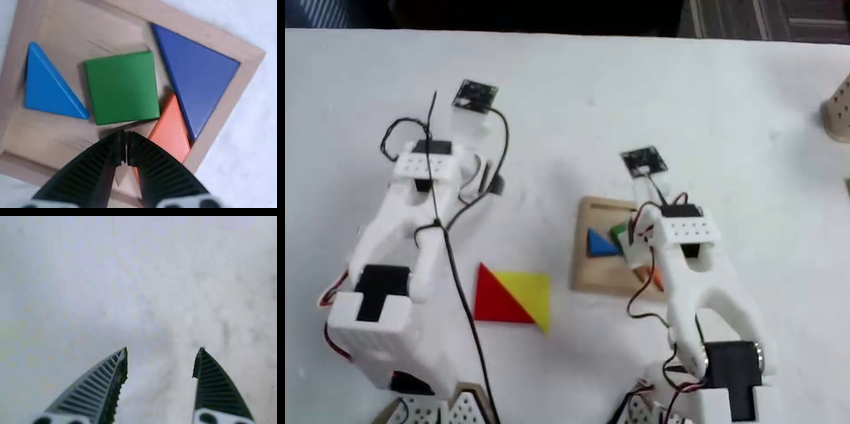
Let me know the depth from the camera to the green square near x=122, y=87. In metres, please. 0.113 meters
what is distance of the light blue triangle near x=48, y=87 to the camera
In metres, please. 0.115 meters
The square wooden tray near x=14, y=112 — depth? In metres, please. 0.125 meters
